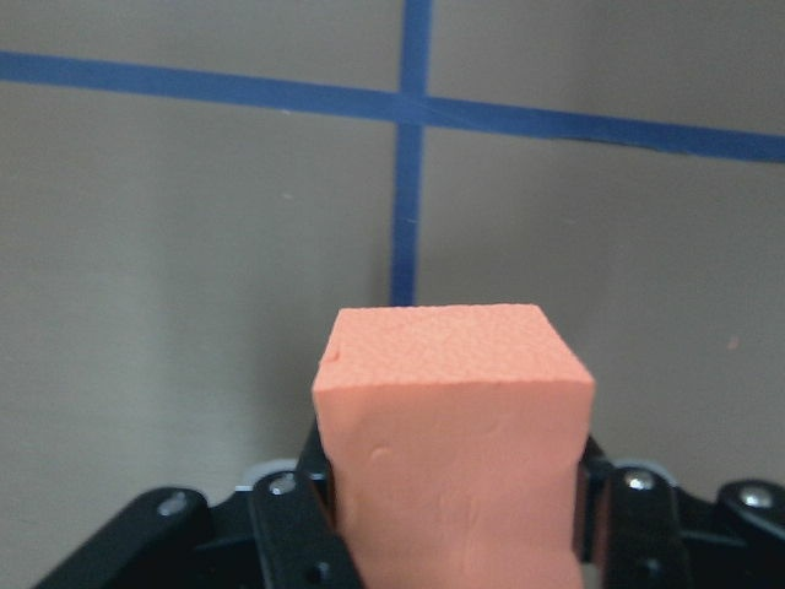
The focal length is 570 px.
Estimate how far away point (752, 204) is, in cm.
20.2
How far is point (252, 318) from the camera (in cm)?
21.3
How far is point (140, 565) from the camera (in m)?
0.090
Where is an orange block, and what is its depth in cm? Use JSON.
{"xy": [454, 410], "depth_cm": 12.1}
